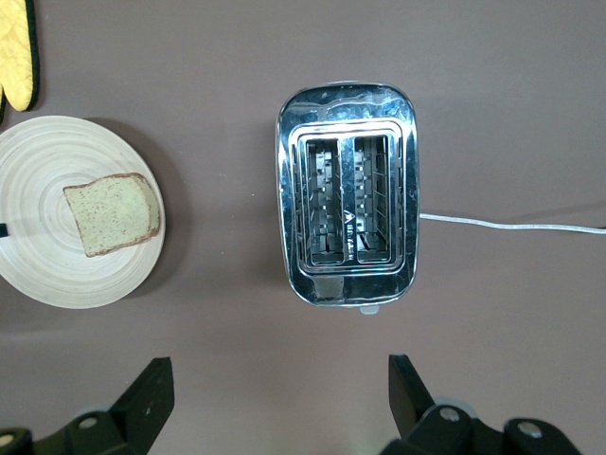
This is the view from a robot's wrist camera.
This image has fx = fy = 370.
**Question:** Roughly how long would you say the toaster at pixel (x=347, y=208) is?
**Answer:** around 246 mm

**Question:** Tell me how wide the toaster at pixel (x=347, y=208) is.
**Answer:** around 153 mm

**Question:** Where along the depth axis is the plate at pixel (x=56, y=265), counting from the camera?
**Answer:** around 606 mm

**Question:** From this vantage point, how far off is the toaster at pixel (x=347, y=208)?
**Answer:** around 406 mm

